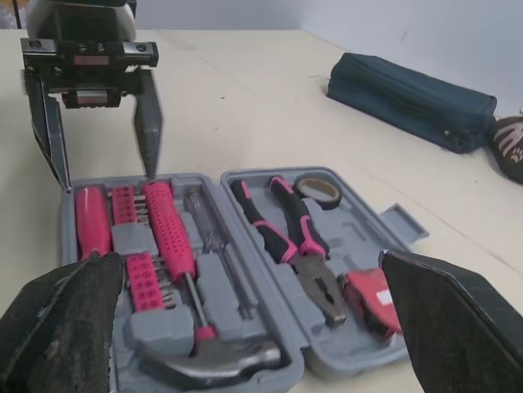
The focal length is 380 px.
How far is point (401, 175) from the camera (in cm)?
42.1
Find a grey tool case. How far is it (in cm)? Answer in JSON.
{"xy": [279, 313], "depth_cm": 21.9}
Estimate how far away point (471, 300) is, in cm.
6.6
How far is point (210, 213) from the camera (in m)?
0.289
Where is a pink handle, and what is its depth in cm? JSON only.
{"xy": [93, 232], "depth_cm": 24.8}
